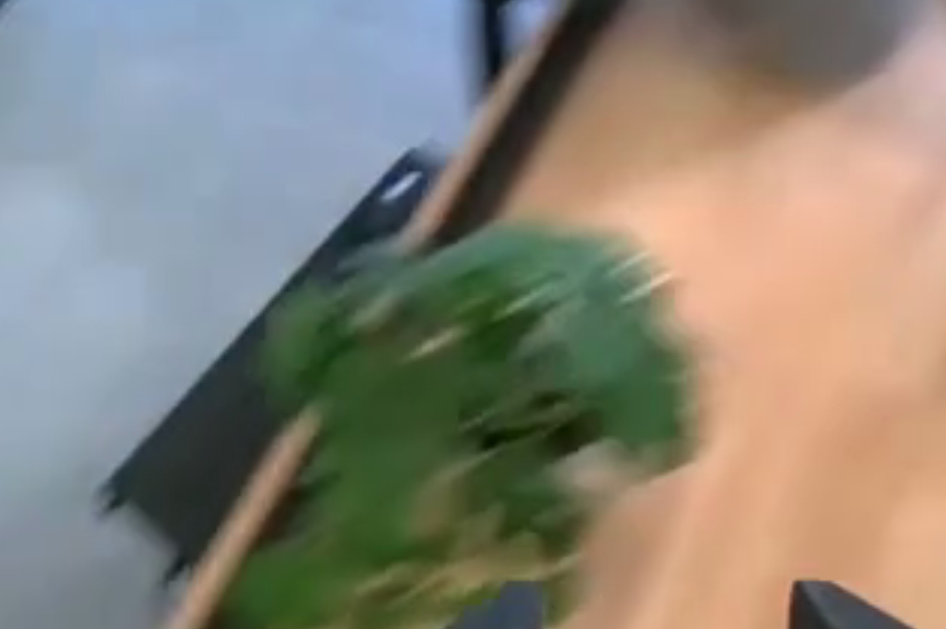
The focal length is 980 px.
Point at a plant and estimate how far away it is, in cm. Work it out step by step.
Pixel: (483, 362)
Edge pixels: (320, 430), (688, 430)
Size in pixels = 688 - 320 = 368 px
Physical size ~ 13.7 cm
Distance = focal length * physical size / size in pixels = 980 * 13.7 / 368 = 36.5 cm
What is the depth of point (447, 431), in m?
0.358
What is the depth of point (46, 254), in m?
1.526
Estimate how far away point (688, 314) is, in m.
0.499
